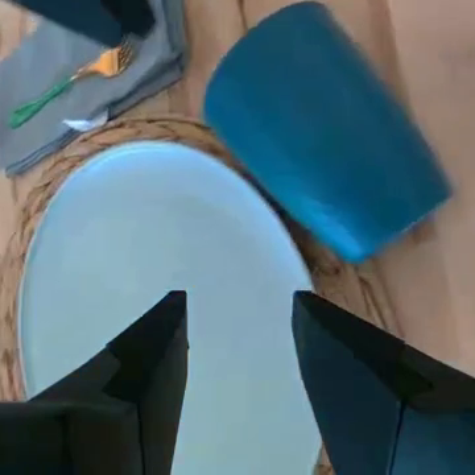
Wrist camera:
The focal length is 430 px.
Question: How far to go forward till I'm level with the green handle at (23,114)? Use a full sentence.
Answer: The green handle at (23,114) lies ahead of the gripper tips, along the gripper axis, by 32.2 cm.

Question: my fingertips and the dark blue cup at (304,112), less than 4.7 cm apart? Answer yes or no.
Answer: No.

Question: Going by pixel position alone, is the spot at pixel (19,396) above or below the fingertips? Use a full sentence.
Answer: The spot at pixel (19,396) appears below the fingertips in the picture.

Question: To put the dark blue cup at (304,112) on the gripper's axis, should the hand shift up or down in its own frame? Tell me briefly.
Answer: It's up in the gripper's frame.

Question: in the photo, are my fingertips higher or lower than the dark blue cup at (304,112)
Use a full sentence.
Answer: In the photo, the fingertips appear lower than the dark blue cup at (304,112).

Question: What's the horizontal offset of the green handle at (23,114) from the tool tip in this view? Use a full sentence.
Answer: The TCP must translate sideways to align with the green handle at (23,114), by 17.9 cm left.

